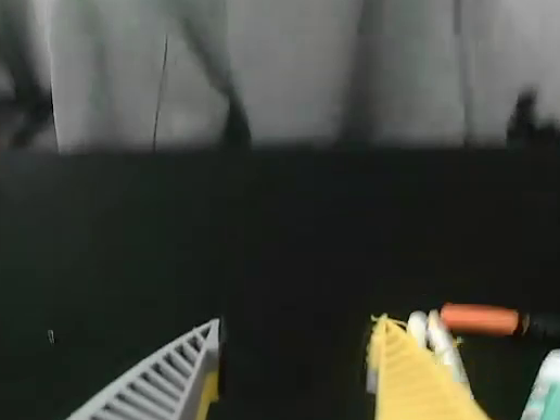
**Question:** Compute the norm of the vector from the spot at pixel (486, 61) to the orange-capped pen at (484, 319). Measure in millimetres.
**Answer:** Roughly 399 mm.

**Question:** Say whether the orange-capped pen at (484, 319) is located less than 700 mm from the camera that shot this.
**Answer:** Yes.

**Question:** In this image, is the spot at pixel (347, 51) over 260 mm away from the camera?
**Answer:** Yes.

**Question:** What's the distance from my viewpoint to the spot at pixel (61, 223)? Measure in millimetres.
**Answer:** Roughly 462 mm.

